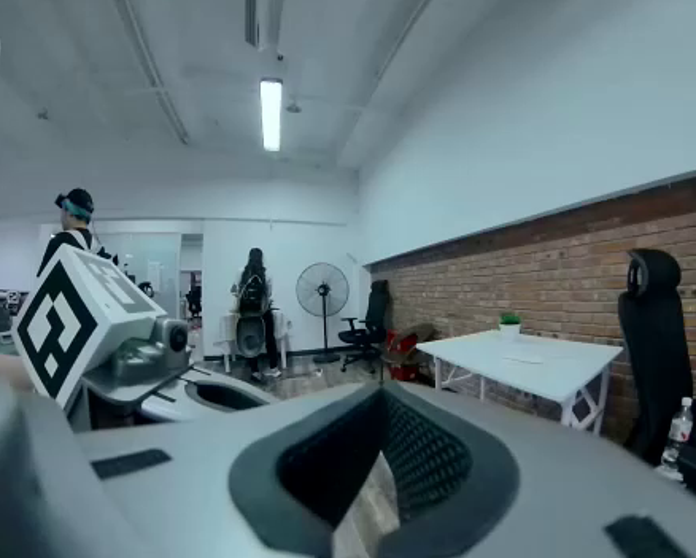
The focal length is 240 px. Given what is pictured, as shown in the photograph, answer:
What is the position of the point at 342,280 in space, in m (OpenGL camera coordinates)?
(-0.088, -0.026, -3.700)

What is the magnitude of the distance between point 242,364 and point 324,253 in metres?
2.07

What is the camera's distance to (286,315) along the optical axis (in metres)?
3.71

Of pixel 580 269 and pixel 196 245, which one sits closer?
pixel 580 269

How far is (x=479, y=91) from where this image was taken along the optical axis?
1.32m

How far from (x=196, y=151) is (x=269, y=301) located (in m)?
2.89

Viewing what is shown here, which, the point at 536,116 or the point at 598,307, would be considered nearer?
the point at 598,307

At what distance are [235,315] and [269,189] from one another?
6.859 ft

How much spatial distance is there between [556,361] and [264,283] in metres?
2.79

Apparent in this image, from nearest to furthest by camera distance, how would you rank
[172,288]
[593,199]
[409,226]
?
[593,199]
[409,226]
[172,288]

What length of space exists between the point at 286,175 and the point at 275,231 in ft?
3.19

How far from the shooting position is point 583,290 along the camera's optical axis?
2.929 ft

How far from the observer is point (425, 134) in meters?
2.05

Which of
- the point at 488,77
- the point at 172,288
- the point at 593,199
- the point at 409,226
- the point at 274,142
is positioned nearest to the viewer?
the point at 593,199

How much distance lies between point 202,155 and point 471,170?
4.05m

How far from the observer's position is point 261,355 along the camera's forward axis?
3.11 metres

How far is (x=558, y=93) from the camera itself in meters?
0.77

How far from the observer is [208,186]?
3479 mm

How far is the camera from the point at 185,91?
7.390ft

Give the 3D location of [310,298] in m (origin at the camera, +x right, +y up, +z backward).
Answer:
(-0.557, -0.285, -3.580)

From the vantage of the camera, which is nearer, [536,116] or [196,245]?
[536,116]

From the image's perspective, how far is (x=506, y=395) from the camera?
1404 mm

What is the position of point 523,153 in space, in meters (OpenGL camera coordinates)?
(1.012, 0.737, -1.067)
